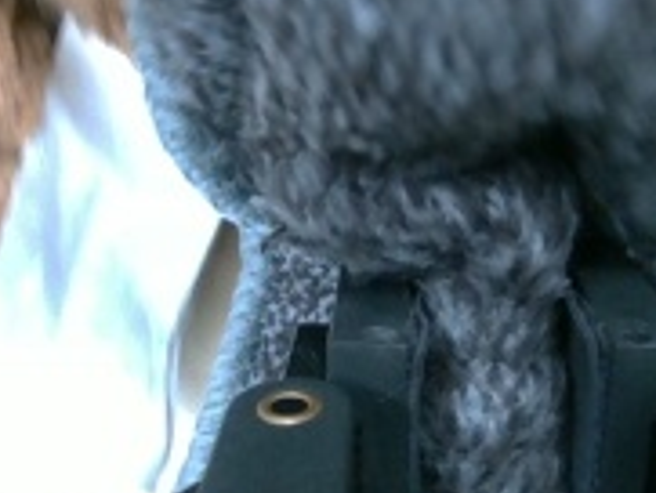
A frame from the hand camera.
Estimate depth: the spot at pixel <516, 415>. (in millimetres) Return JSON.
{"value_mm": 80}

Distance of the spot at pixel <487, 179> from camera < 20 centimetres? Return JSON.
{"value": true}

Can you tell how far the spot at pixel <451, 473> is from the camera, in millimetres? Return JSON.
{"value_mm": 80}

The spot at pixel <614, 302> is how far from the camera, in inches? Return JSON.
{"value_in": 3.1}

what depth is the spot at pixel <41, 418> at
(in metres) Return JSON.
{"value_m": 0.164}

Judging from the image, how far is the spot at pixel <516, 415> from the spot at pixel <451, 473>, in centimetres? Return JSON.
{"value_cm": 0.9}

